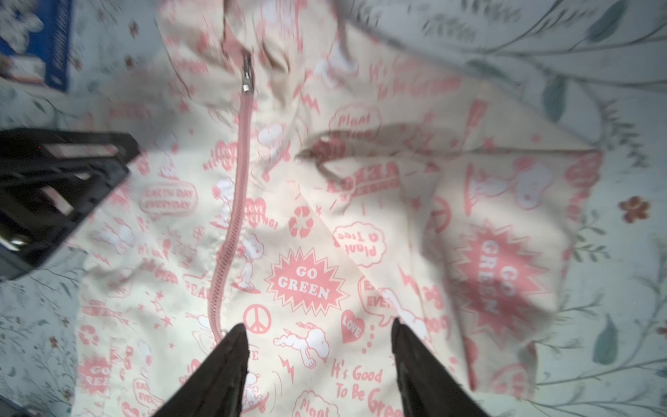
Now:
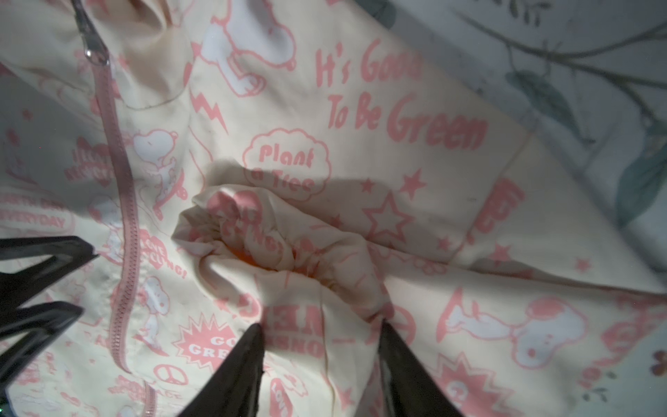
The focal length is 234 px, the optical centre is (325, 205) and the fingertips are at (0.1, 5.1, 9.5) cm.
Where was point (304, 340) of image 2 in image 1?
[387, 180]
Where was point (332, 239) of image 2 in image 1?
[390, 151]
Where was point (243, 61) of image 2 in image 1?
[333, 73]
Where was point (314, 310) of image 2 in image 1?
[391, 163]
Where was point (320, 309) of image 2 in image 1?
[394, 161]
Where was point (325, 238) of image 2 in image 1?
[384, 153]
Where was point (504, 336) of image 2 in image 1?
[506, 189]
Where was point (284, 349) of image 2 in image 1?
[375, 191]
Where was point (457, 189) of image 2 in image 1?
[454, 113]
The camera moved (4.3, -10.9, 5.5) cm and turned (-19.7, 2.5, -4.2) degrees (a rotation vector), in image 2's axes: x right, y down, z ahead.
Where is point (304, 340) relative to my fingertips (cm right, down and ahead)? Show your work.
Same point in image 1: (387, 180)
Lens distortion: small
Without the rotation = (387, 180) rotated by (19.7, -2.5, 4.2) degrees = (387, 98)
Shift in y = 98 − 340 = -242 px
Pixels from centre = 98 − 205 = -107 px
Depth = (focal length × move down − pixels from centre × move ahead) / shift = (234 × (-10.9) − (-107) × 5.5) / (-242) = (-2550.6 − (-588.5)) / (-242) = -1962.1 / (-242) = 8.1 cm
Right of the camera ≈ -0.7 cm
Down from the camera ≈ 4.3 cm
From the fingertips = (right, down, depth) − fingertips = (-0.7, 4.3, 8.1) − (0.1, 5.1, 9.5) = (-0.8, -0.8, -1.4) cm
Between the fingers? maybe
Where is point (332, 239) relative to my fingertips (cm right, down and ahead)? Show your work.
Same point in image 1: (390, 151)
Lens distortion: small
Without the rotation = (390, 151) rotated by (19.7, -2.5, 4.2) degrees = (396, 62)
Shift in y = 62 − 239 = -177 px
Pixels from centre = 62 − 205 = -143 px
Depth = (focal length × move down − pixels from centre × move ahead) / shift = (234 × (-10.9) − (-143) × 5.5) / (-177) = (-2550.6 − (-786.5)) / (-177) = -1764.1 / (-177) = 10.0 cm
Right of the camera = (x − centre x) × depth / focal length = (332 − 325) × 10.0 / 234 = 0.3 cm
Down from the camera = (y − centre y) × depth / focal length = (239 − 205) × 10.0 / 234 = 1.5 cm
From the fingertips = (right, down, depth) − fingertips = (0.3, 1.5, 10.0) − (0.1, 5.1, 9.5) = (0.2, -3.6, 0.5) cm
Between the fingers? no
